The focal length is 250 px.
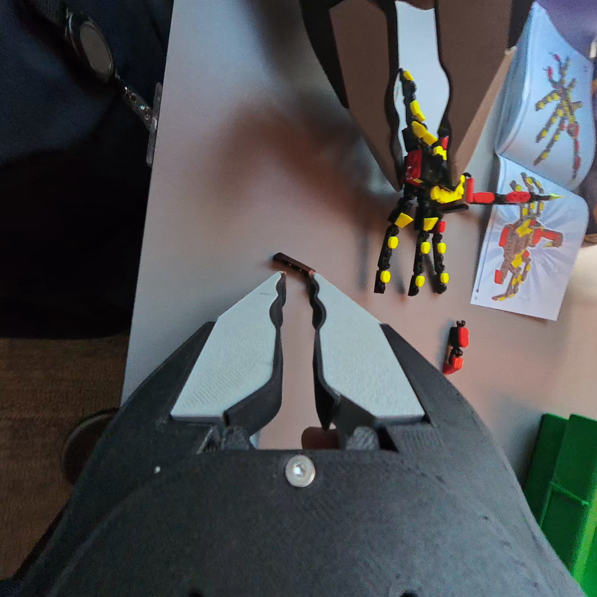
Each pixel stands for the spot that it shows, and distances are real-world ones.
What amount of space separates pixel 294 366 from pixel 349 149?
15.9 cm

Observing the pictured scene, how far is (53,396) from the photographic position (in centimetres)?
72.8

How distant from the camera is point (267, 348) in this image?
84mm

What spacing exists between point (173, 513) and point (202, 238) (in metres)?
0.138

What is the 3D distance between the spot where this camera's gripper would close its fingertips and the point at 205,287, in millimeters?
57

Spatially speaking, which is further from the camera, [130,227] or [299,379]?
[130,227]

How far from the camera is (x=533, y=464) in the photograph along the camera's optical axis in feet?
0.781

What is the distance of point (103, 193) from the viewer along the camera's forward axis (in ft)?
0.669

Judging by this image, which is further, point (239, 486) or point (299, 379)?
point (299, 379)

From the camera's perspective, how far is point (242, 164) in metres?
0.159

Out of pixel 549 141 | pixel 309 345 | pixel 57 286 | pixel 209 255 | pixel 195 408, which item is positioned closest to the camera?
pixel 195 408

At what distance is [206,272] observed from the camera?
15.5 centimetres

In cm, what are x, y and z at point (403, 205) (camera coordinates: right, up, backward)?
(6.9, 6.1, -16.5)

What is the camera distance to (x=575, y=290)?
257 millimetres

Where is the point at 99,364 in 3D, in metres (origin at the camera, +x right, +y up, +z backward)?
(-0.606, -0.200, -0.763)

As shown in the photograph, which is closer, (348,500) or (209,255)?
(348,500)

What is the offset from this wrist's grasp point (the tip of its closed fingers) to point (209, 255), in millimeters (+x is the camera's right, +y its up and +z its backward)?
(-54, 13, -2)

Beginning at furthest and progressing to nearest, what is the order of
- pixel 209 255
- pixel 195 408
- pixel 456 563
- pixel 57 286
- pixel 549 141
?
pixel 57 286 > pixel 549 141 > pixel 209 255 > pixel 195 408 > pixel 456 563

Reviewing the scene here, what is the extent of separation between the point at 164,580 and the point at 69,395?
0.993 metres

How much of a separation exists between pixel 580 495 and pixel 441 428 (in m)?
0.260

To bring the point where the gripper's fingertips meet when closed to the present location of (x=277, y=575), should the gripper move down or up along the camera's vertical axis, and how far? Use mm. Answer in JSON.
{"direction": "down", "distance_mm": 56}

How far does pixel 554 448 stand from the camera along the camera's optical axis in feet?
0.744

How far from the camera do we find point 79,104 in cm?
15.8

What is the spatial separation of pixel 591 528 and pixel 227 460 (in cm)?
31.0

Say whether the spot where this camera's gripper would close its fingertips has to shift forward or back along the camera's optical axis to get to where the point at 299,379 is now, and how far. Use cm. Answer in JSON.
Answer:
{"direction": "forward", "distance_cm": 2.2}

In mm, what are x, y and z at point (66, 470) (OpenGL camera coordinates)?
(-656, -486, -708)

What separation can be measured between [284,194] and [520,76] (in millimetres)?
234
